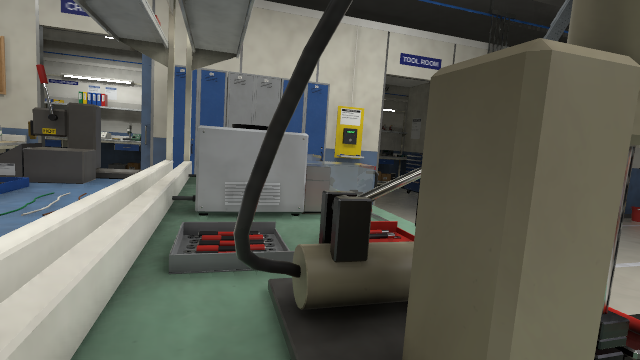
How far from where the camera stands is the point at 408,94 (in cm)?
897.9

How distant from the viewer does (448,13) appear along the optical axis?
759.0 centimetres

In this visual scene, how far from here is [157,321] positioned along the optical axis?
1.218 ft

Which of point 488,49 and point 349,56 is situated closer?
point 349,56

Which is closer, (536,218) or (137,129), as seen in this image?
(536,218)

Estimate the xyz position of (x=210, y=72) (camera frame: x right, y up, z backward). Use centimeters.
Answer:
(-121.5, 119.3, -375.2)

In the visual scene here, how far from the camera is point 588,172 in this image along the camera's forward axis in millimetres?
191

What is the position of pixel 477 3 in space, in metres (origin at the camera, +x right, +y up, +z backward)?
(3.253, 3.646, -6.985)

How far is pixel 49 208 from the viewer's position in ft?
2.750

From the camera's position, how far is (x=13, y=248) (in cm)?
37.1

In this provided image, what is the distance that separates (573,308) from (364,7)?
8407mm

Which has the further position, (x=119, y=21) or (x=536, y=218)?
(x=119, y=21)

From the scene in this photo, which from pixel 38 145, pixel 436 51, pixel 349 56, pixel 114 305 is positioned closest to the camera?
pixel 114 305

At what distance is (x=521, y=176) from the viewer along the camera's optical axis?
0.183 meters

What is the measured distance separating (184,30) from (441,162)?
4519mm

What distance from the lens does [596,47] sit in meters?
0.239

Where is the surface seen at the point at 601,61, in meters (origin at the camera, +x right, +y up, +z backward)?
(0.153, 0.064, -0.184)

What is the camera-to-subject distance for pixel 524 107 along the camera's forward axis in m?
0.180

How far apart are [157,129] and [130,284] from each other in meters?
4.077

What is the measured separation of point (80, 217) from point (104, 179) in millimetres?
964

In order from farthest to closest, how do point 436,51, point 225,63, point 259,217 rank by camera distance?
point 436,51, point 225,63, point 259,217

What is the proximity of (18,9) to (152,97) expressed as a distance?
1.506m

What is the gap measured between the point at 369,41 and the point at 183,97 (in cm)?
262.2
